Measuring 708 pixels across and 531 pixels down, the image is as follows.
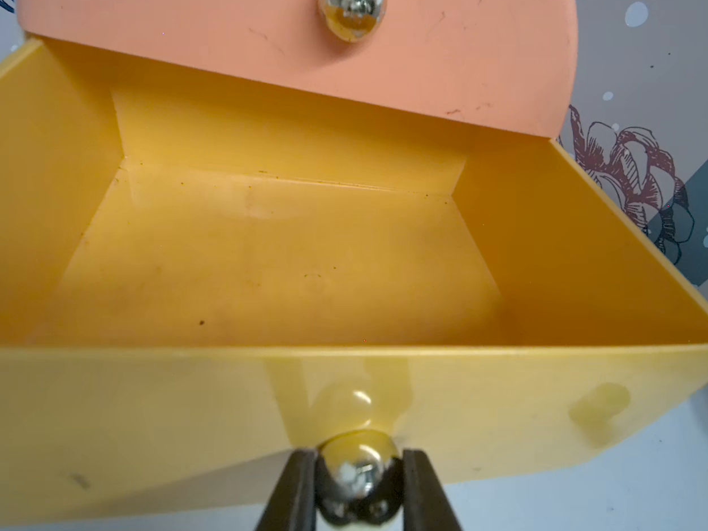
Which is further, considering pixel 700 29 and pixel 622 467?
pixel 700 29

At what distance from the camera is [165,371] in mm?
71

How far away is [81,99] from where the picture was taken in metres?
0.157

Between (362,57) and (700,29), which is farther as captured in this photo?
(700,29)

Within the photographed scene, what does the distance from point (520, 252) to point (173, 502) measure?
0.168 metres

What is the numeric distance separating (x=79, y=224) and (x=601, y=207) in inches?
8.57

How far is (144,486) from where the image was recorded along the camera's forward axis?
3.98 inches

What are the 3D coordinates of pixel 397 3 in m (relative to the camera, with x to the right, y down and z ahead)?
(0.016, -0.089, 0.135)

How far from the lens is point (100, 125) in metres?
0.174

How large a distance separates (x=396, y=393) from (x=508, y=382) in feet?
0.088

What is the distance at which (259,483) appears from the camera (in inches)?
4.30

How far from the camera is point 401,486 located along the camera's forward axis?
0.088 m

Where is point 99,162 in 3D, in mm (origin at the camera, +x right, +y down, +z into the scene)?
(-118, -45, 179)

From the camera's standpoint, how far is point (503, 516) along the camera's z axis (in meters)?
0.235

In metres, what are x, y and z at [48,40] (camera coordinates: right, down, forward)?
(-0.107, -0.074, 0.134)

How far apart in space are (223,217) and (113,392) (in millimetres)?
133

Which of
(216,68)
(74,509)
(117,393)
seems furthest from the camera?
(216,68)

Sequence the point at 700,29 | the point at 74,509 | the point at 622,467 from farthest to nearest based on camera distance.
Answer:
the point at 700,29 → the point at 622,467 → the point at 74,509

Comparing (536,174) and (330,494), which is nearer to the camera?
(330,494)

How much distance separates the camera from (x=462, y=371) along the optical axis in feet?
0.270

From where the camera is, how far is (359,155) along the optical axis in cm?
21.9

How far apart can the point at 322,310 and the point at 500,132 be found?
132 mm

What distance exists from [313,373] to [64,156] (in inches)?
5.63
